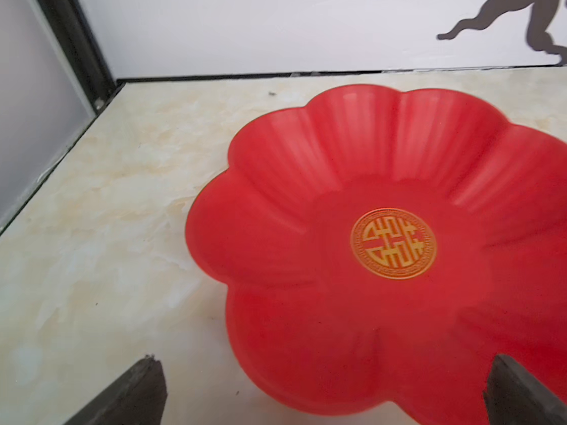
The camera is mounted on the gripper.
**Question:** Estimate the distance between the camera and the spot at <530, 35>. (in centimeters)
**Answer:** about 39.6 cm

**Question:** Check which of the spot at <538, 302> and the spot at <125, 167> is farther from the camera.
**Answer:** the spot at <125, 167>

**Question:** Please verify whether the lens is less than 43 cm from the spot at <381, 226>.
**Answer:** yes

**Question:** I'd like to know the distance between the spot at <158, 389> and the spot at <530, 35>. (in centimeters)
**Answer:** about 53.2 cm

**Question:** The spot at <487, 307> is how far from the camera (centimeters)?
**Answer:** about 19.8 cm

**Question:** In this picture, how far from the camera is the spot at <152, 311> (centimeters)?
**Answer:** about 22.2 cm

